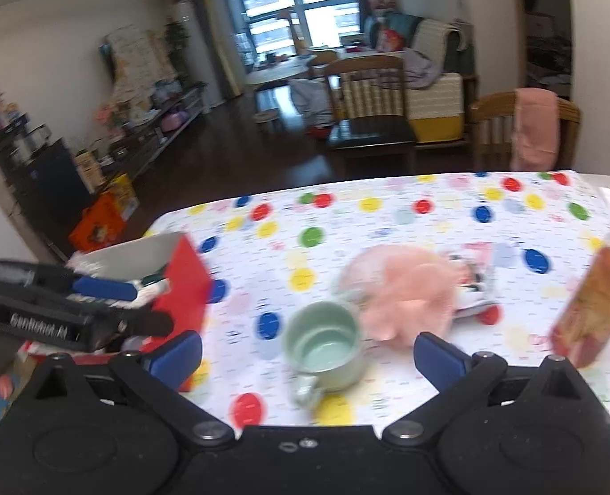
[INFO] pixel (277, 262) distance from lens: 53.1 cm
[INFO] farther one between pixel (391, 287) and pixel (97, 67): Pixel (97, 67)
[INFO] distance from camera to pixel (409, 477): 4.1 cm
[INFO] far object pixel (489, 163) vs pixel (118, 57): Pixel (118, 57)
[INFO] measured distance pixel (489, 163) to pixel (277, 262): 82.8 cm
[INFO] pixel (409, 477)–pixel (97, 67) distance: 374.4 cm
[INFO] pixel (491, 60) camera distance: 153.0 cm
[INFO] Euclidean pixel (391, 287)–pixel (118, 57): 374.9 cm
